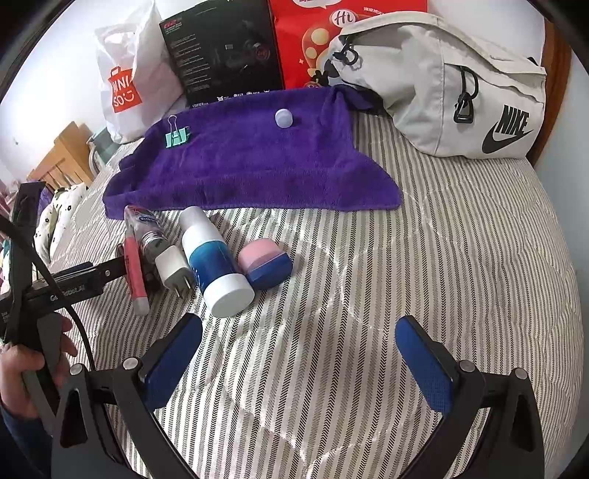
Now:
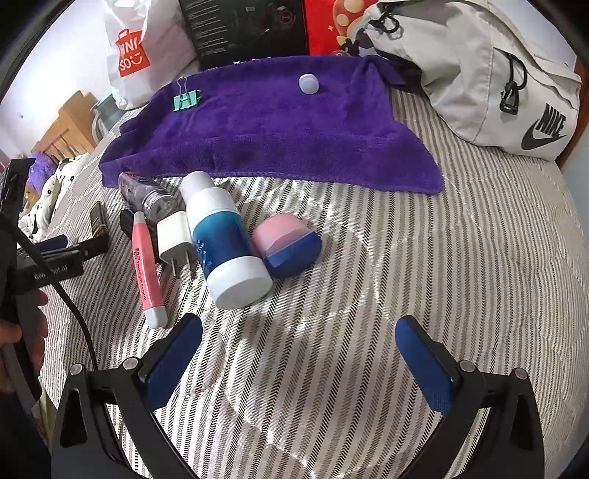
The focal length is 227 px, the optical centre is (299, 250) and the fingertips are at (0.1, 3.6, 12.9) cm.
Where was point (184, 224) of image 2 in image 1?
[180, 254]
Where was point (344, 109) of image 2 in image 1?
[315, 140]
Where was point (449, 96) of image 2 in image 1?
[408, 115]
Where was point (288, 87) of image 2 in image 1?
[267, 122]
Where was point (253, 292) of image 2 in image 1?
[240, 300]
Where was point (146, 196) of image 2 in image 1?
[143, 236]
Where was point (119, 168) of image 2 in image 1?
[123, 202]
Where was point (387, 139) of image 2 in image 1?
[346, 169]
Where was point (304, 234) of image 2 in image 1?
[278, 254]
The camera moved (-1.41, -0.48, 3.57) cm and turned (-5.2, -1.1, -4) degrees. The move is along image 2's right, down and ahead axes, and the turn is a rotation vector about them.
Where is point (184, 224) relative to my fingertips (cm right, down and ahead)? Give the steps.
Same point in image 1: (180, 254)
Lens distortion: too large to triangulate
Depth ≈ 14.0 cm
Right of the camera ≈ -7.9 cm
Down from the camera ≈ -1.8 cm
Offset = (right, down, depth) - fingertips = (-7.9, -1.8, 14.0) - (0.1, 3.6, 12.9) = (-8.0, -5.4, 1.1) cm
Is that point where the fingertips would close? no
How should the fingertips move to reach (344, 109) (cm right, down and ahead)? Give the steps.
Same point in image 1: (315, 140)
Lens distortion: too large to triangulate
Depth ≈ 20.3 cm
Right of the camera ≈ 4.8 cm
Down from the camera ≈ -14.9 cm
Offset = (right, down, depth) - fingertips = (4.8, -14.9, 20.3) - (0.1, 3.6, 12.9) = (4.7, -18.5, 7.4) cm
Is that point where the fingertips would close? no
